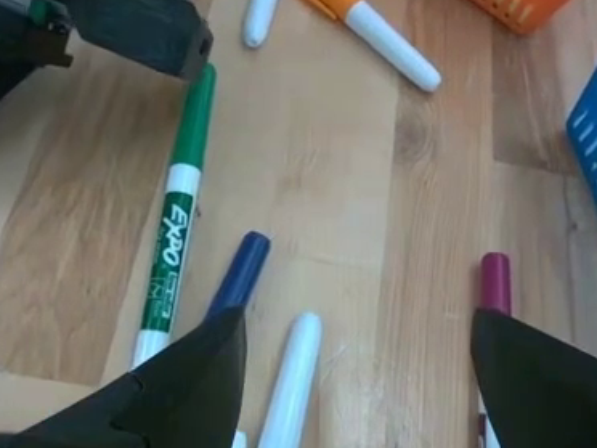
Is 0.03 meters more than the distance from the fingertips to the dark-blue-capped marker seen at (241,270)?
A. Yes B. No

B

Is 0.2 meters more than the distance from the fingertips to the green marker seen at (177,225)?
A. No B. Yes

B

